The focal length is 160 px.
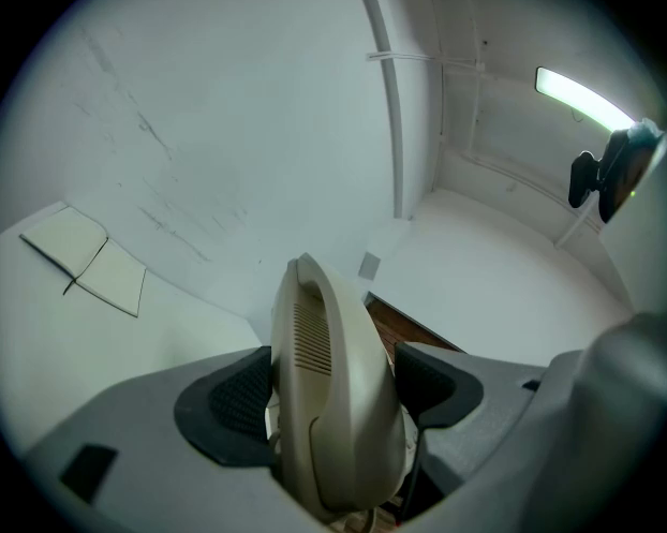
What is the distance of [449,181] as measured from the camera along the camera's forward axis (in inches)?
66.23

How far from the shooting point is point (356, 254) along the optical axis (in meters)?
1.273

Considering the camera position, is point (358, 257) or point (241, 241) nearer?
point (241, 241)

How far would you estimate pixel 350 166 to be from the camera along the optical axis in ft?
2.561

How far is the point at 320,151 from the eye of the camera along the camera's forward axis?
61.1cm

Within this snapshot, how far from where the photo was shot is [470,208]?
5.129 feet

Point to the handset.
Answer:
[336,413]

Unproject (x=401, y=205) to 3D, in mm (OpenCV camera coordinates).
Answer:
(620, -559, 1367)

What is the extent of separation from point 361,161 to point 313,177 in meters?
0.366

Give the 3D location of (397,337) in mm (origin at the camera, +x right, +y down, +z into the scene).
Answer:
(565, 625, 1310)

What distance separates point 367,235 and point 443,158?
151.8 centimetres

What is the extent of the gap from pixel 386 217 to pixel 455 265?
2.560 feet

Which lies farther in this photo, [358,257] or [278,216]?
[358,257]

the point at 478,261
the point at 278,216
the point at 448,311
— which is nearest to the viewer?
the point at 278,216

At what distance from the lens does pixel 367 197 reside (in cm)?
103.2

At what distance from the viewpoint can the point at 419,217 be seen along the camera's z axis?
65.20 inches

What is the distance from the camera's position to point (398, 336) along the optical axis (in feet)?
4.302

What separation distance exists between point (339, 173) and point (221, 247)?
0.635 metres
